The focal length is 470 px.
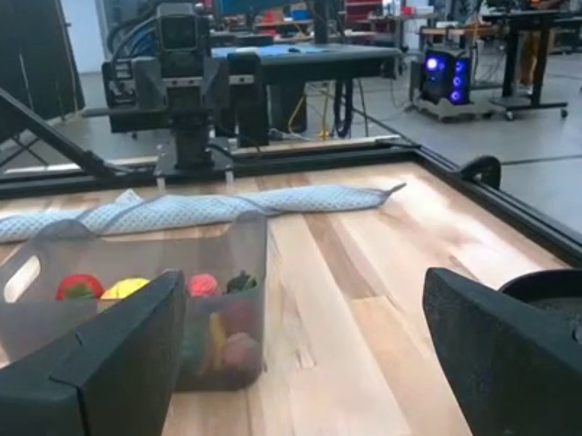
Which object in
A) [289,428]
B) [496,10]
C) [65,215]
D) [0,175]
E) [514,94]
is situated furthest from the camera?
[514,94]

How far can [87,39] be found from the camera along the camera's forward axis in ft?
15.854

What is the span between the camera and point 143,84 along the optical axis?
0.542m

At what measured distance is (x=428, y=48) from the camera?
4908mm

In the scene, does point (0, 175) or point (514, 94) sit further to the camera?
point (514, 94)

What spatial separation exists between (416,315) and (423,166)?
408 mm

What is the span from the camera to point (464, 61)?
4.530m

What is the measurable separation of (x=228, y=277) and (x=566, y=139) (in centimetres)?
424.5

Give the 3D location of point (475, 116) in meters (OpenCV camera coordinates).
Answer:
(1.835, -1.018, 4.765)

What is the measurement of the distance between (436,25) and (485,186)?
5136 millimetres

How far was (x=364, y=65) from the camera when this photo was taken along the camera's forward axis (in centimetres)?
119.4

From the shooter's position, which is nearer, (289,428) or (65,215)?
(289,428)

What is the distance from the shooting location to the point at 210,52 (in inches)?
22.21

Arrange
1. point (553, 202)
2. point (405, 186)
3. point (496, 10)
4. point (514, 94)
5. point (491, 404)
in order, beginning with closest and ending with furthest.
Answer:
point (491, 404) → point (405, 186) → point (553, 202) → point (496, 10) → point (514, 94)

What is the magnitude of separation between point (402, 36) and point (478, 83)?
3.460 feet

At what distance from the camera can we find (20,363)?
62 mm

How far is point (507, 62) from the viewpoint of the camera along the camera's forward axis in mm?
4571

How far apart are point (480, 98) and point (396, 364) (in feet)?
16.083

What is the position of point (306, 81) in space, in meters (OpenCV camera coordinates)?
(0.038, -0.341, 1.170)

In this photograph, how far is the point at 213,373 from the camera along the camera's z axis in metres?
0.315

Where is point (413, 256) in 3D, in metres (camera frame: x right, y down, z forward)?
(0.126, 0.039, 0.495)

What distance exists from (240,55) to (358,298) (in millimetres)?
324

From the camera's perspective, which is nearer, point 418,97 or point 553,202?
point 553,202
